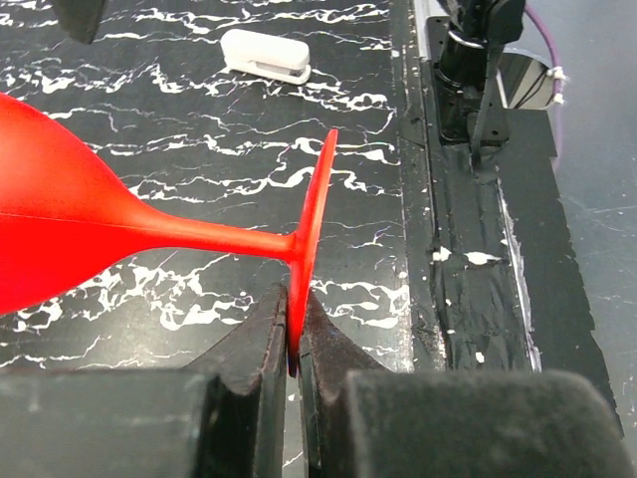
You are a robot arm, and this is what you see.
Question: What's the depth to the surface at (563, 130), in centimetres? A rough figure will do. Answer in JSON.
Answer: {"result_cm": 46}

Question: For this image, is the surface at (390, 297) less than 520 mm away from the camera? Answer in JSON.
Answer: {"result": true}

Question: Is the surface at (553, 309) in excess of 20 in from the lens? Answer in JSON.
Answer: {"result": false}

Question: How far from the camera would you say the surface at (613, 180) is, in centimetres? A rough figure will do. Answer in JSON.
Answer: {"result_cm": 43}

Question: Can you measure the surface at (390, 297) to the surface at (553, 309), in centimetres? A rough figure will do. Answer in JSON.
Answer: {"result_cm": 14}

